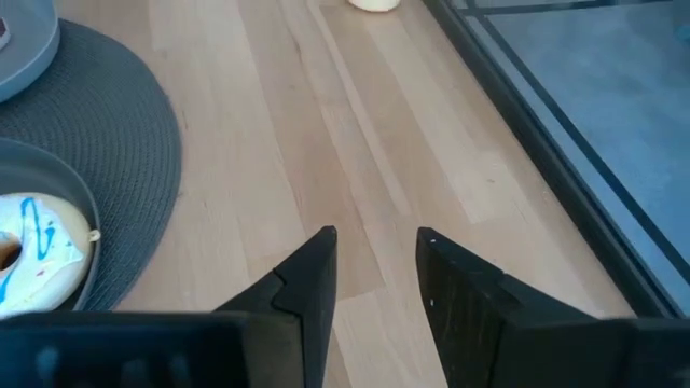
How far is the grey plate near <35, 172> laterally from where the fingertips are? Give it in mm. Answer: left by 235
How far does the arm still need to advance before the fingertips are even with the white donut near <44, 225>? Give it in mm. Just the number. Answer: 86
gripper has to go right for the white donut near <44, 225>? Answer: No.
Going 100 millimeters along the direction the fingers point: short of the grey plate near <35, 172> still? Answer: Yes.
